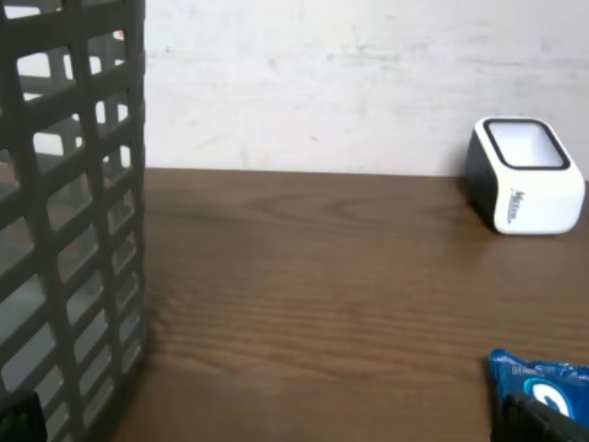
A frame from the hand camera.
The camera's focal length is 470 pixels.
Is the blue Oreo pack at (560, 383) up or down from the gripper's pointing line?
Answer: down
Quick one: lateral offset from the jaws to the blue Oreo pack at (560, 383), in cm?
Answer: right: 18.0 cm
